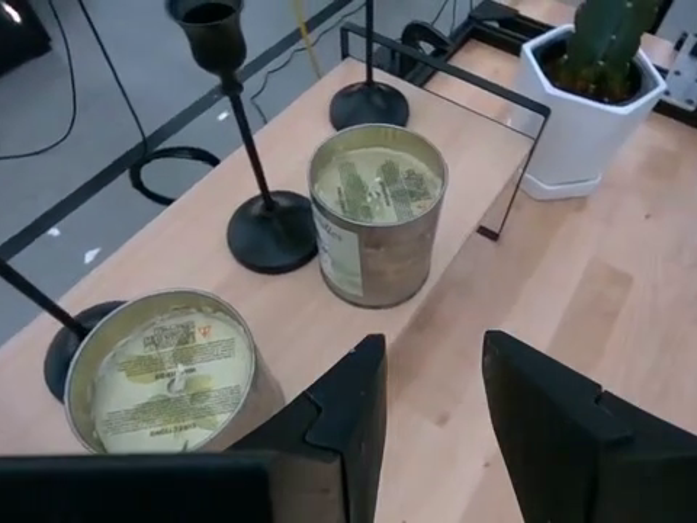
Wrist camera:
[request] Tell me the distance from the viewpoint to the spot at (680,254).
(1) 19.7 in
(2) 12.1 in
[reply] (1)
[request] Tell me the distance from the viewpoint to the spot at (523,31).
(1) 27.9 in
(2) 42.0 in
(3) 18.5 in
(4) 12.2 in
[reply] (1)
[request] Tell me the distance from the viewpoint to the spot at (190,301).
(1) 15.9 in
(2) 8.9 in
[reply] (2)
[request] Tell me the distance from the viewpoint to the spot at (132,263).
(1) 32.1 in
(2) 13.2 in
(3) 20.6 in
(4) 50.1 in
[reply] (2)
